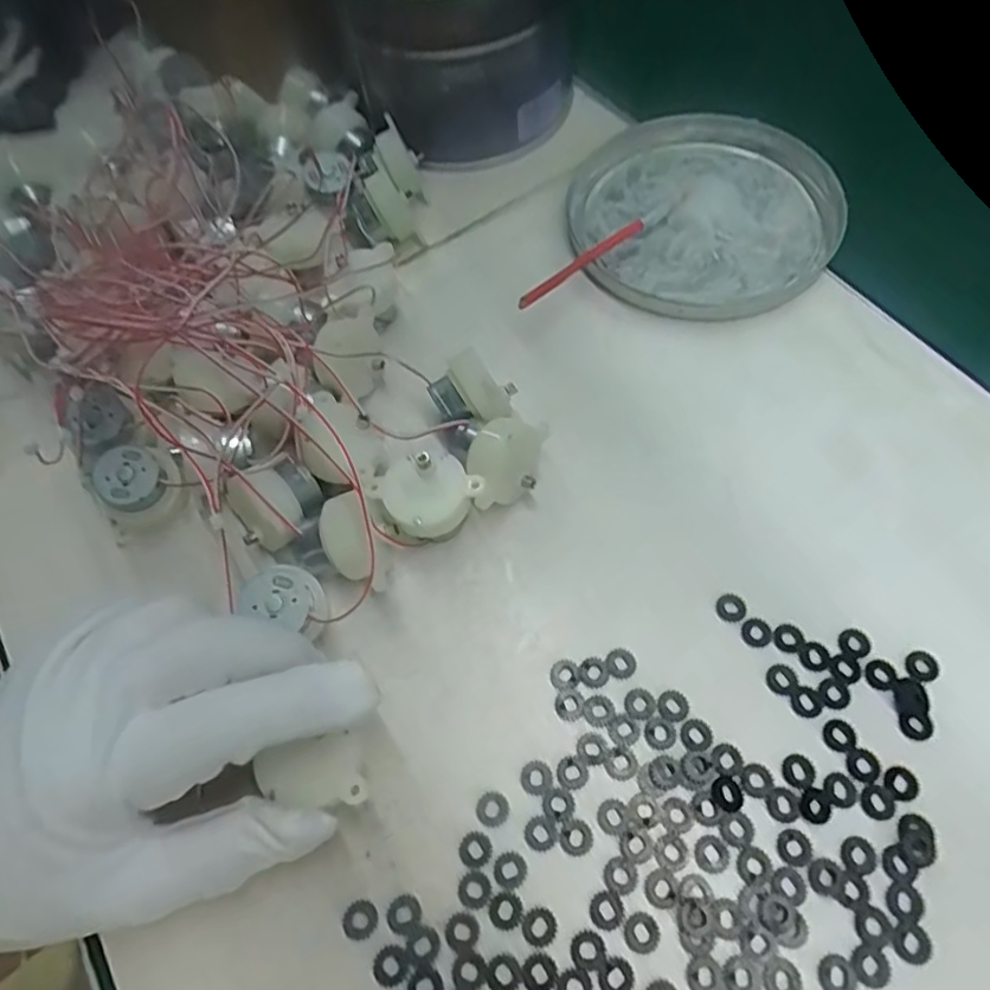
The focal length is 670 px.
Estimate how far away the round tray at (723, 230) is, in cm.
33.9
